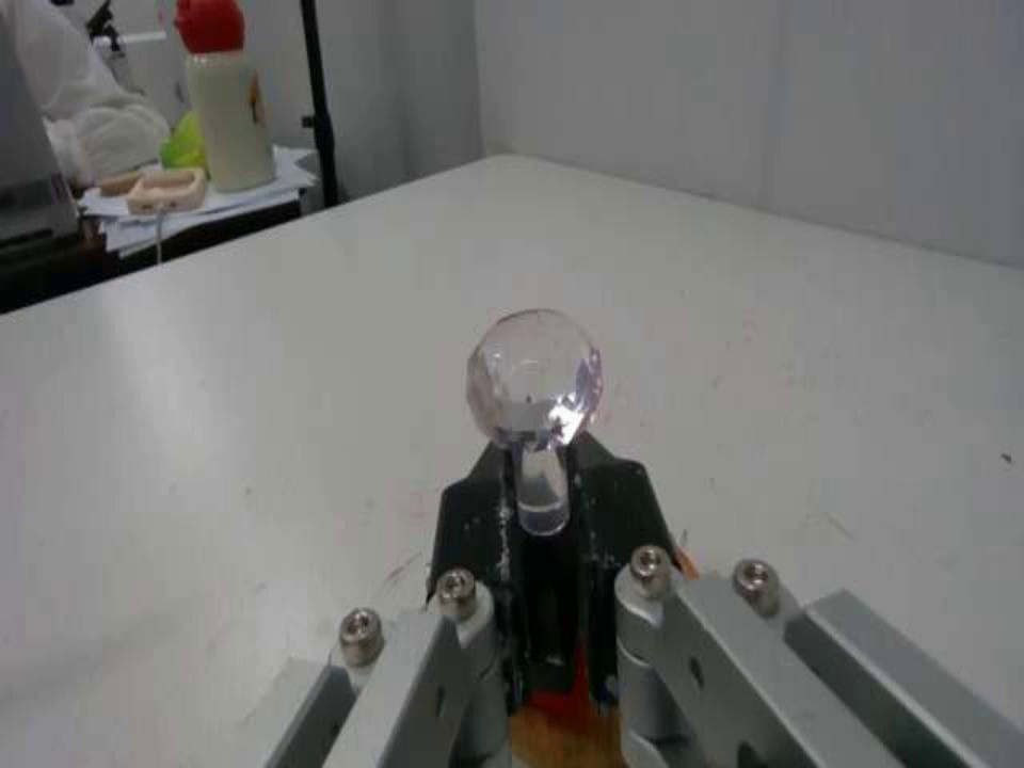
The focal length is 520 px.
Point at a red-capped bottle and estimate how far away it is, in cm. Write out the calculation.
Location: (225, 97)
Edges: (189, 100), (258, 85)
Apparent size = sqrt((258 - 189)^2 + (100 - 85)^2) = 71 px
Physical size: about 8.5 cm
Distance from the camera = focal length * physical size / apparent size = 520 * 8.5 / 71 = 62.3 cm
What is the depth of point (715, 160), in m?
0.40
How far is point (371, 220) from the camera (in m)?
0.43
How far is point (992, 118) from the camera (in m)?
0.28
